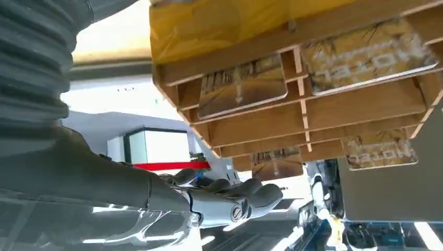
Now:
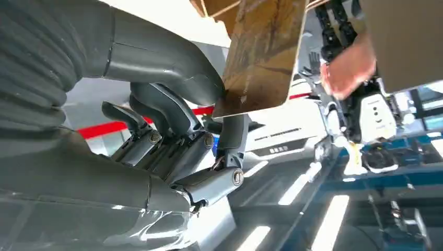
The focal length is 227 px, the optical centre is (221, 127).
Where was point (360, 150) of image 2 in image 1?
[342, 225]
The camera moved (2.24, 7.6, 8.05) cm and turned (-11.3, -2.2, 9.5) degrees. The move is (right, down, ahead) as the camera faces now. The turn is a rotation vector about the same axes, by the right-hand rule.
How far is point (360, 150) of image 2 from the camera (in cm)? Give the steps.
Same point in image 1: (342, 225)
Lens distortion: small
Corrected for the turn = (342, 225) rotated by (11.3, 2.2, -9.5) degrees = (357, 156)
Parallax in y = 156 − 150 = 6 px, too small to triangulate
Estimated depth ≈ 201.1 cm
